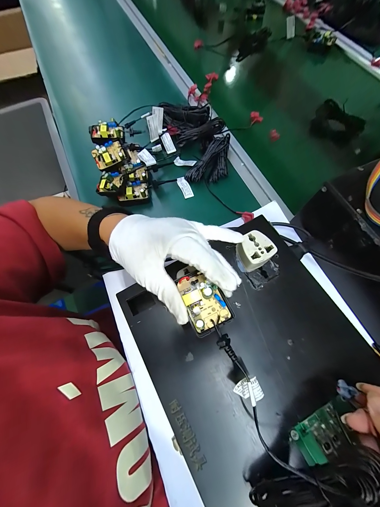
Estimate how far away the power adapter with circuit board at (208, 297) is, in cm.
17.9
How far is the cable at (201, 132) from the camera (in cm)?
36.3
